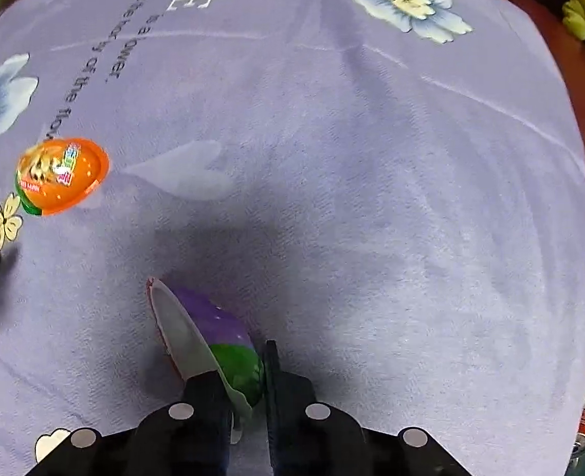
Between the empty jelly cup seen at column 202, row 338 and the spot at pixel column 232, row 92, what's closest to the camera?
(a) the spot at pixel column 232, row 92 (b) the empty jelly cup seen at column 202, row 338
(b) the empty jelly cup seen at column 202, row 338
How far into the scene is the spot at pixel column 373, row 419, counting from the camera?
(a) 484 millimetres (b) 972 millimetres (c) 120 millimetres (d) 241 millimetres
(c) 120 millimetres
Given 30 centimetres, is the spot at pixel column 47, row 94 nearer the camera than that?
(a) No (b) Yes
(b) Yes
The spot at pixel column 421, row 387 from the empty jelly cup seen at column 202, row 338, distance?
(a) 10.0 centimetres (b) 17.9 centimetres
(a) 10.0 centimetres
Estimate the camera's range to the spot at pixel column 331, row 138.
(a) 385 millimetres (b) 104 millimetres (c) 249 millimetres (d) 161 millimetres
(d) 161 millimetres
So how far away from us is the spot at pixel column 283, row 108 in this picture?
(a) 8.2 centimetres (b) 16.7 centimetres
(b) 16.7 centimetres
